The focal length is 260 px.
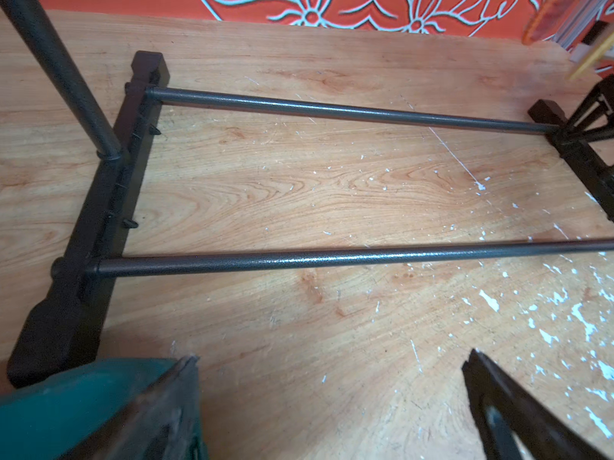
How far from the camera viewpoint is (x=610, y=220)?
0.303 m

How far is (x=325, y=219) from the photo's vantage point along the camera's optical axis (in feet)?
0.820

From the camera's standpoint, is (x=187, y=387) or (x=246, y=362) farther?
(x=246, y=362)

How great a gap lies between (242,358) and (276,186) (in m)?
0.148

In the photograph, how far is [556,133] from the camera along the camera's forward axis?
0.362 m

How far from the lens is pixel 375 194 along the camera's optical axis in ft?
0.900

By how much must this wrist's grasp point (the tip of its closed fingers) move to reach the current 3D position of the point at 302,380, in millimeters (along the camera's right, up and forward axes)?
(-9, -49, 86)

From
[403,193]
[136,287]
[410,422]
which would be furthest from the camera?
[403,193]

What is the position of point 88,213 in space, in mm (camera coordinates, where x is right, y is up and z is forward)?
(-158, 12, 198)

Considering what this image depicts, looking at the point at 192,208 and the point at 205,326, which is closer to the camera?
the point at 205,326

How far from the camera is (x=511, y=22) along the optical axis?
0.535 meters

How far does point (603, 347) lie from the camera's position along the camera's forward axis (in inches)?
8.62

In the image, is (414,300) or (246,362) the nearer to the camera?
(246,362)

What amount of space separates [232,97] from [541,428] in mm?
339

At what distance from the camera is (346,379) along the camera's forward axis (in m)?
0.185

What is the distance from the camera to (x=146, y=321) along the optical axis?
0.618 ft

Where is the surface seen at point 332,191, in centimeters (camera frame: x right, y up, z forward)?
(2.8, 3.8, 26.9)

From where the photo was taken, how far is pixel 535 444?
0.058m

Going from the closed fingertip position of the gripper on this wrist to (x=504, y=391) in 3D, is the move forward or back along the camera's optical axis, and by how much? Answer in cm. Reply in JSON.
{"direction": "back", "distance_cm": 2.7}

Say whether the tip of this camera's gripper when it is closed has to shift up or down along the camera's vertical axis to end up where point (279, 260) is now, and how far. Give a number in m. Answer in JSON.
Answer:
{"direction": "up", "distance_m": 0.024}

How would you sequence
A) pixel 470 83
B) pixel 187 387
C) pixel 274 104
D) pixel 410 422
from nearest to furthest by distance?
pixel 187 387 → pixel 410 422 → pixel 274 104 → pixel 470 83

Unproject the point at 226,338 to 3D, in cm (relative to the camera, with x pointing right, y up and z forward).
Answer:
(-5.6, -7.2, 18.9)

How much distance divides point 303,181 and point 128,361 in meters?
0.194

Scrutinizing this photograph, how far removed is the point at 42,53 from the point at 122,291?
0.141 metres

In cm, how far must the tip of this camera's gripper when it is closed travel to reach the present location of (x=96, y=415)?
10.0

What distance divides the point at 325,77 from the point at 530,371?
1.284 feet

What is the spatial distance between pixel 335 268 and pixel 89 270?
17.4 cm
